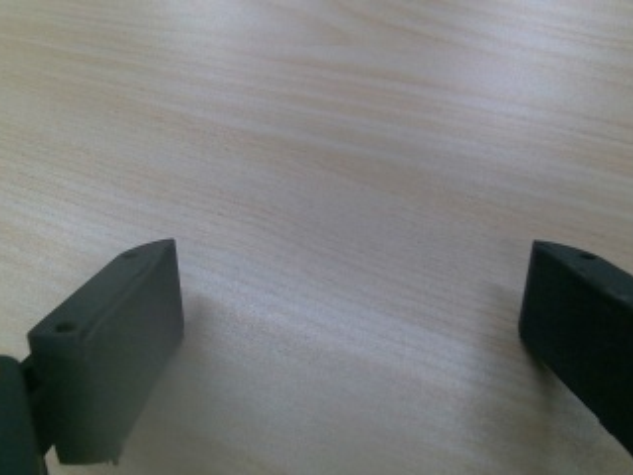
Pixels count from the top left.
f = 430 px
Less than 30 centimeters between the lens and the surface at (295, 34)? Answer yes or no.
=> Yes.
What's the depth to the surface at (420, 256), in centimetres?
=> 11.1 centimeters.
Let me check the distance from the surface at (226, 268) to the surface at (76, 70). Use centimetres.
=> 9.4 centimeters.
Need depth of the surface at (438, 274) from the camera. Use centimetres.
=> 10.9 centimeters.
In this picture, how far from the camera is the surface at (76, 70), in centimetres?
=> 14.4 centimeters.
